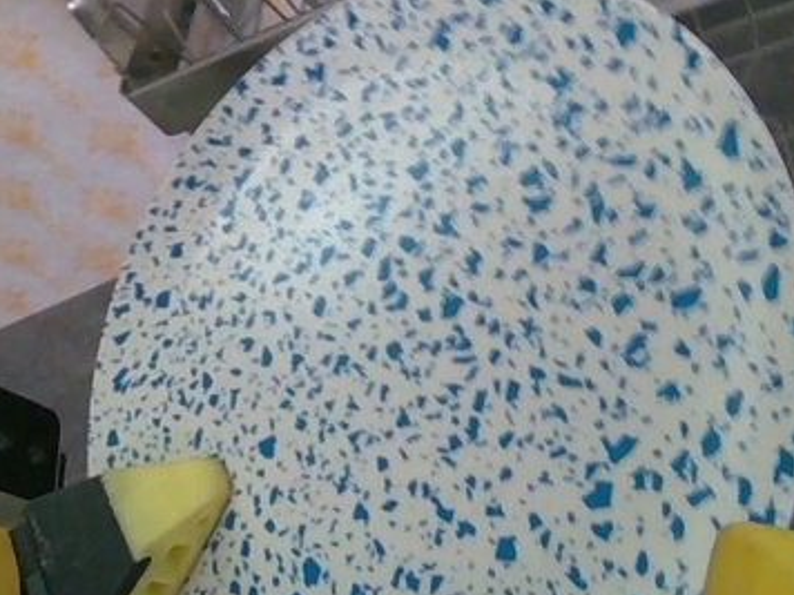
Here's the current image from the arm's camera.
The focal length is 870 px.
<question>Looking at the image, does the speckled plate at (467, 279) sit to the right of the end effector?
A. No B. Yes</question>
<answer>B</answer>
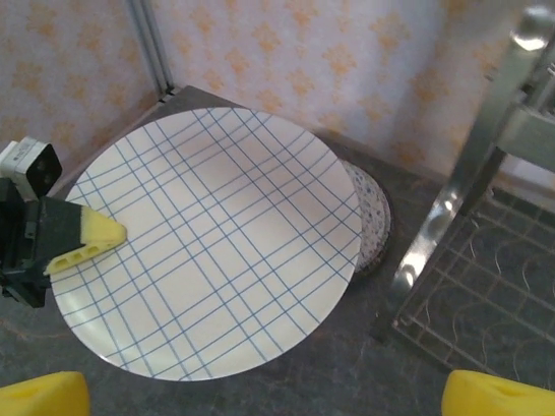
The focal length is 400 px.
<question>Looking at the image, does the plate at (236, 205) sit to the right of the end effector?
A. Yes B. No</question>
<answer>B</answer>
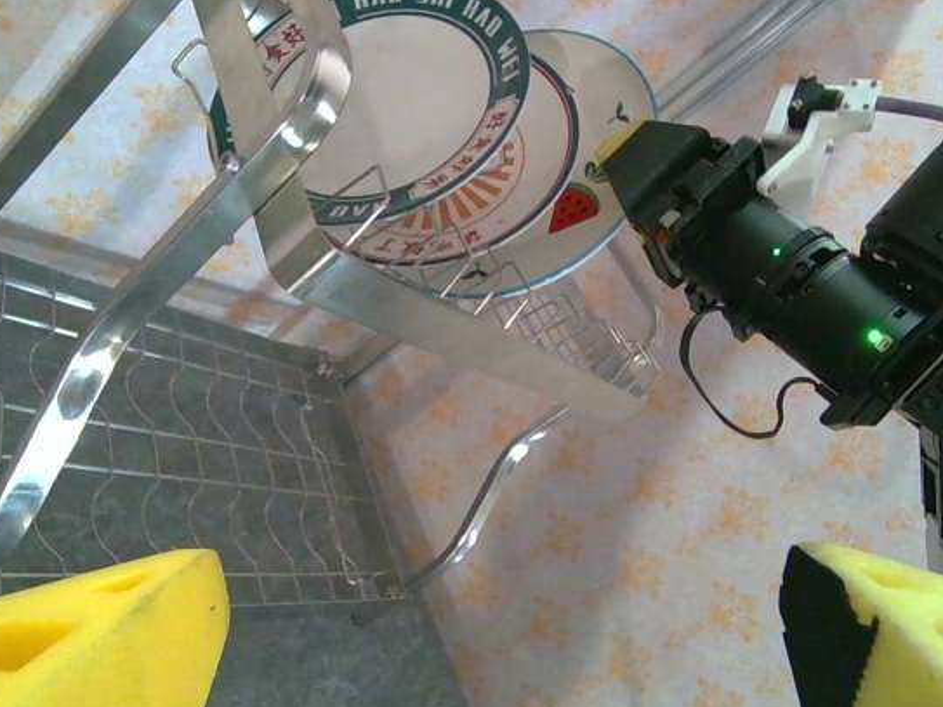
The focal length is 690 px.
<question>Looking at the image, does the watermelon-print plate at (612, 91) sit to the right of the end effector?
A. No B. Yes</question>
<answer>B</answer>
